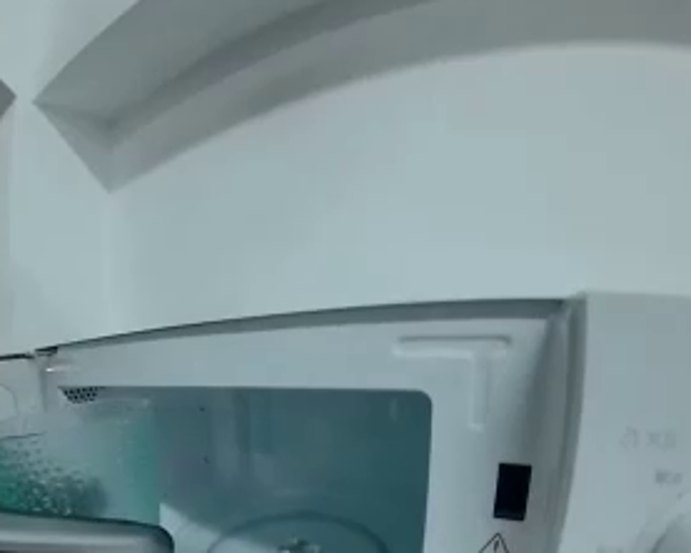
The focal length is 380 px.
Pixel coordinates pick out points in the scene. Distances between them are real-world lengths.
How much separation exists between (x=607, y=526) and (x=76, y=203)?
786mm

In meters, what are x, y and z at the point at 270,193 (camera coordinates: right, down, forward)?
(-0.097, -0.114, 0.522)

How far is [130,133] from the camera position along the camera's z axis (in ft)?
2.17

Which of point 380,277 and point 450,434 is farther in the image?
point 380,277

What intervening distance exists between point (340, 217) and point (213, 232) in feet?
0.66

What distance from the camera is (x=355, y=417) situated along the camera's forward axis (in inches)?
15.62

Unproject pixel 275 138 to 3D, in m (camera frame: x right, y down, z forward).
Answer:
(-0.090, -0.191, 0.530)

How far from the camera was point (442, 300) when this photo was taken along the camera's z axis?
13.6 cm

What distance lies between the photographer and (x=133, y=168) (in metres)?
0.65

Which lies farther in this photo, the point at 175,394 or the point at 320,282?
the point at 320,282

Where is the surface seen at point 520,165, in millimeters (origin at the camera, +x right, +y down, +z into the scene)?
(181, -122, 407)

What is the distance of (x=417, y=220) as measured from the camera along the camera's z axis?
0.44 m

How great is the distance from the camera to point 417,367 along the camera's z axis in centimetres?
13.6

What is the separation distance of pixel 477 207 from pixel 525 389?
32.6 centimetres

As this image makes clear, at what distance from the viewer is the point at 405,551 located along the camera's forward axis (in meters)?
0.29

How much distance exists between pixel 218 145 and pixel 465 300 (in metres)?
0.53

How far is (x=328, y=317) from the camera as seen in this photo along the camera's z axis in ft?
0.50

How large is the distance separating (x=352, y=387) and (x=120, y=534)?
10.4cm

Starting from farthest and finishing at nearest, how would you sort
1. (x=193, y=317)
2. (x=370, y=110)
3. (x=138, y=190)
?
(x=138, y=190) → (x=193, y=317) → (x=370, y=110)

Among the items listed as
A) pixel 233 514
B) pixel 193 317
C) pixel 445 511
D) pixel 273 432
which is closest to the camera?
pixel 445 511

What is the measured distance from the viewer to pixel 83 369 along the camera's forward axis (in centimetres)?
21.9

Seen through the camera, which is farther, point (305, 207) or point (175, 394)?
point (305, 207)

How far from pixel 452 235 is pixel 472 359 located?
0.31 meters
